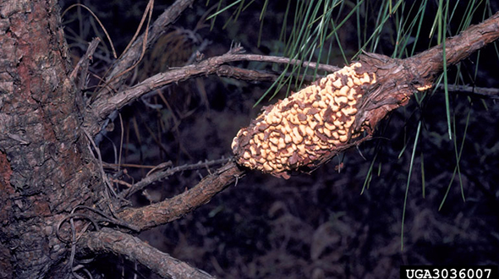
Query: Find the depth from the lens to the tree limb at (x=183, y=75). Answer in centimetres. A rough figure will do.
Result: 41
